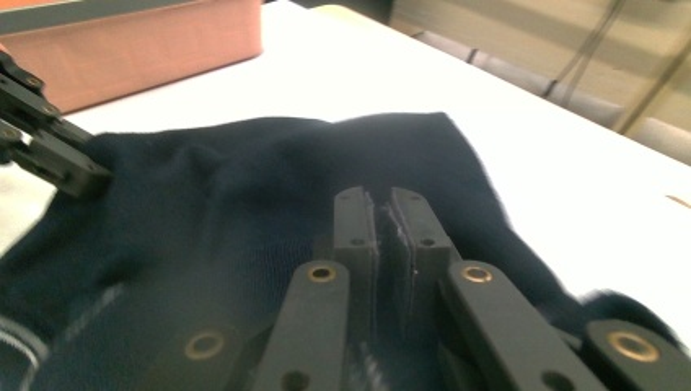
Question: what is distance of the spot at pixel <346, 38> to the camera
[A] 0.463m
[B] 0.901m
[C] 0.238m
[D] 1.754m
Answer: A

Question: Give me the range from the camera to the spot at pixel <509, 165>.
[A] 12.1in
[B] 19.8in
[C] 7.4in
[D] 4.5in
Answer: A

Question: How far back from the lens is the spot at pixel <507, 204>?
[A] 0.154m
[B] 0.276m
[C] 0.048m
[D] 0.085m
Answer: B

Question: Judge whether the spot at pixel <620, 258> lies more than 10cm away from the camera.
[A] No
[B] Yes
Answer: B

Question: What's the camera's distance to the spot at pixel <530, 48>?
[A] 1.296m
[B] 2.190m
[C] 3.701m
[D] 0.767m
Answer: A

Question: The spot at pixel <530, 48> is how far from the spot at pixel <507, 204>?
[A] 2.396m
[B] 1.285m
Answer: B

